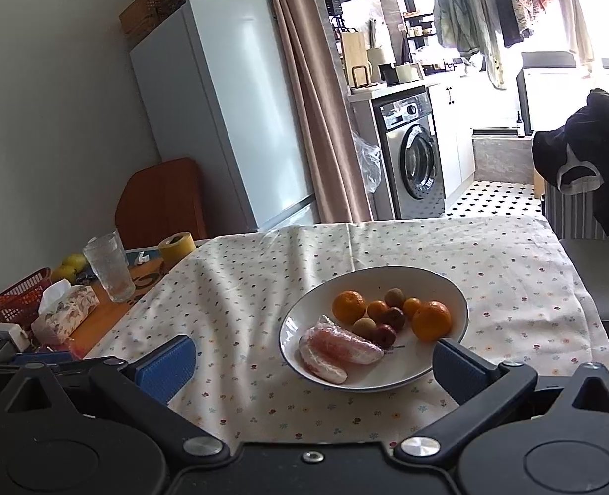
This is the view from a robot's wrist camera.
the surface at (108,202) depth value (meters): 1.36
depth difference (the surface at (424,7) farther than the surface at (173,224)) (meters): 1.05
foreground pick, the surface at (527,185) vs the surface at (151,59): surface at (151,59)
camera depth of the surface at (594,40) (meters): 1.22
dist the surface at (527,185) to the surface at (173,224) (meters): 2.39
distance the surface at (151,59) to the surface at (108,202) (meters): 0.60
